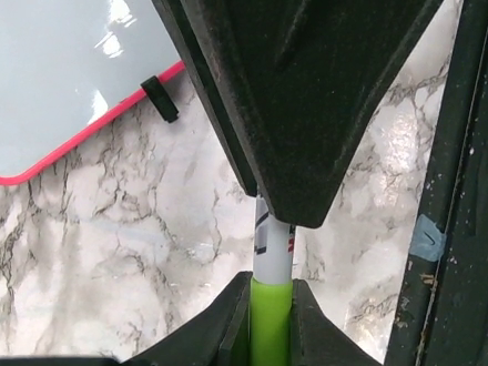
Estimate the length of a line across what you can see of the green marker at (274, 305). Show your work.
Physical size ~ 1.0 cm
Edge pixels: (251, 305), (291, 306)
Apparent size = sqrt((291 - 251)**2 + (306 - 305)**2) = 40 px
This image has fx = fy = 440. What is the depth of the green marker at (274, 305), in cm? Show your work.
Distance from the camera = focal length * physical size / apparent size = 440 * 1.0 / 40 = 11.0 cm
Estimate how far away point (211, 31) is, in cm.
7.1
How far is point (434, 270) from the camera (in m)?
0.354
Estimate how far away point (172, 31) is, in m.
0.090
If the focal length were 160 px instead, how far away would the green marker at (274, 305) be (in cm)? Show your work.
Distance from the camera = focal length * physical size / apparent size = 160 * 1.0 / 40 = 4.0 cm
